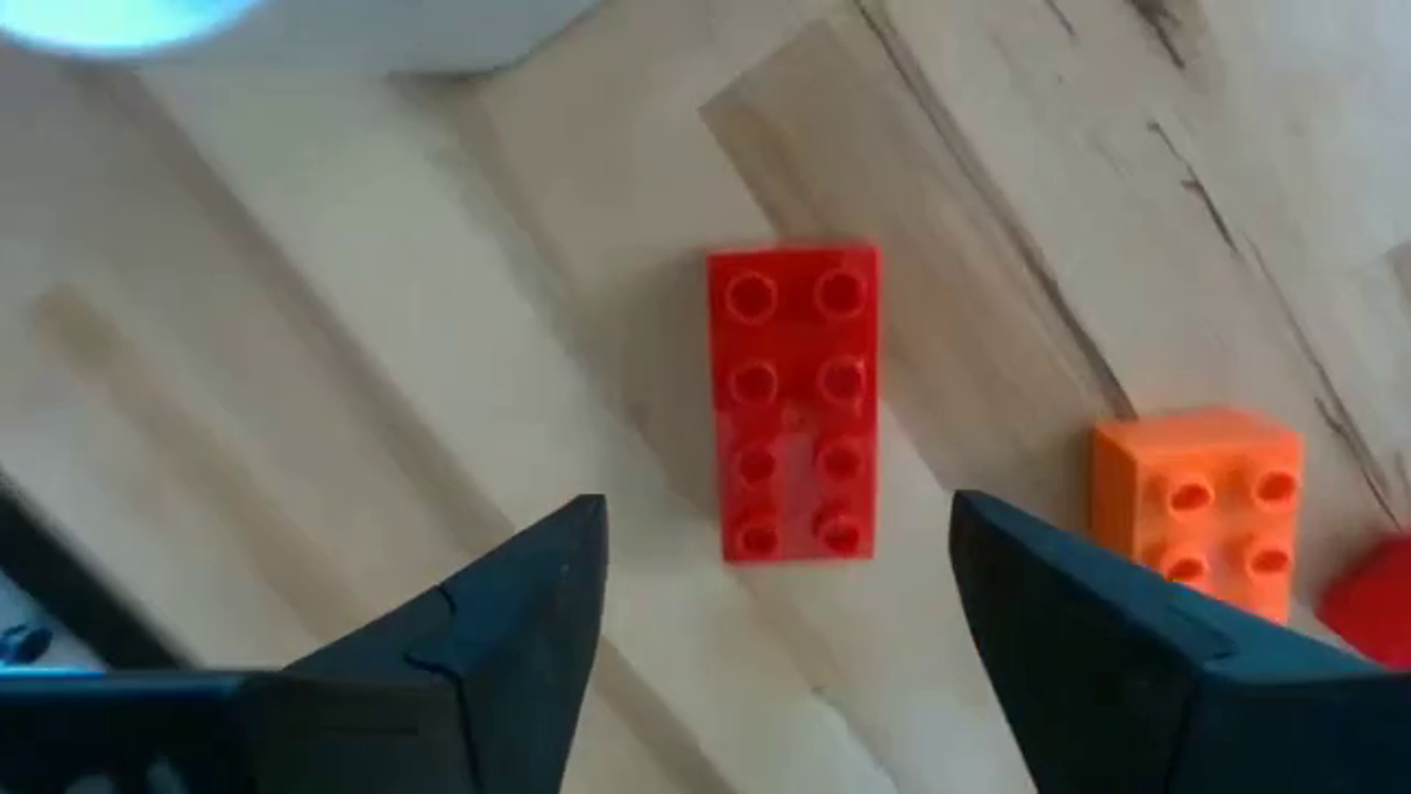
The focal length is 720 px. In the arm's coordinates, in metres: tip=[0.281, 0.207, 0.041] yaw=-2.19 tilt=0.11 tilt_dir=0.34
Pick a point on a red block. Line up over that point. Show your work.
Red block: at (790, 296)
Spot straight below the gripper: (786, 444)
Offset right in the picture ≈ 0.000 m
Offset up in the picture ≈ 0.029 m
Picture right, in the arm's axes = (cos(yaw), sin(yaw)) = (cos(-2.19), sin(-2.19)) = (-0.580, -0.814)
Picture up, in the arm's axes = (-sin(yaw), cos(yaw)) = (0.814, -0.580)
Move = offset right × picture right + offset up × picture up = 0.000 × (-0.580, -0.814) + 0.029 × (0.814, -0.580) = (0.024, -0.017) m
Goal = tip + move = (0.281, 0.207) + (0.024, -0.017) = (0.305, 0.190) m
Length of the move = √(0.024² + (-0.017)²) = 0.029 m
Lined up before the move (within 0.02 m)? 0.029 ≥ 0.02, so no
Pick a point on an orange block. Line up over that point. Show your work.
Orange block: at (1198, 473)
Spot straight below the gripper: (786, 444)
Offset right in the picture ≈ 0.080 m
Offset up in the picture ≈ -0.004 m
Picture right, in the arm's axes = (cos(yaw), sin(yaw)) = (cos(-2.19), sin(-2.19)) = (-0.580, -0.814)
Picture up, in the arm's axes = (-sin(yaw), cos(yaw)) = (0.814, -0.580)
Move = offset right × picture right + offset up × picture up = 0.080 × (-0.580, -0.814) + (-0.004) × (0.814, -0.580) = (-0.050, -0.063) m
Goal = tip + move = (0.281, 0.207) + (-0.050, -0.063) = (0.231, 0.144) m
Length of the move = √((-0.050)² + (-0.063)²) = 0.080 m
Lined up before the move (within 0.02 m)? 0.080 ≥ 0.02, so no
